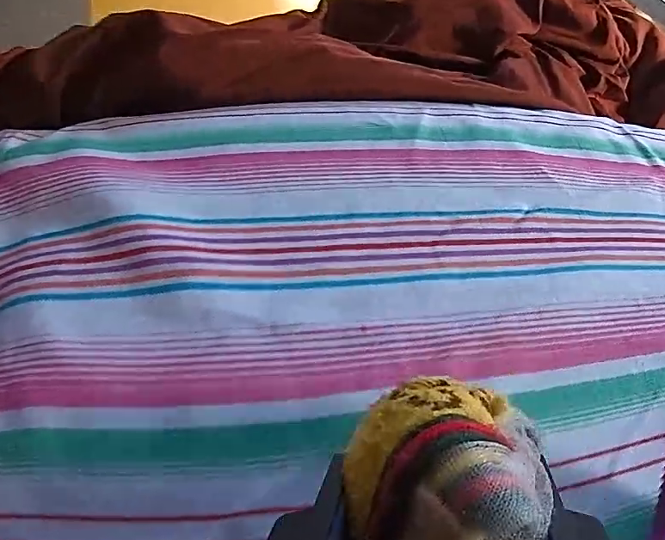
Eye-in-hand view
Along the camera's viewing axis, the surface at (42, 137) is 8.5 inches out.
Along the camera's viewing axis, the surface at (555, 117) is 10.3 inches out.
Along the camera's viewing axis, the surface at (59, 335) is 5.9 inches out.
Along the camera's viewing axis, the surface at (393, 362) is 6.1 inches out.
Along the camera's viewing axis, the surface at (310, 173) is 8.1 inches out.
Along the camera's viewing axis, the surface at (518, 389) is 5.9 inches out.
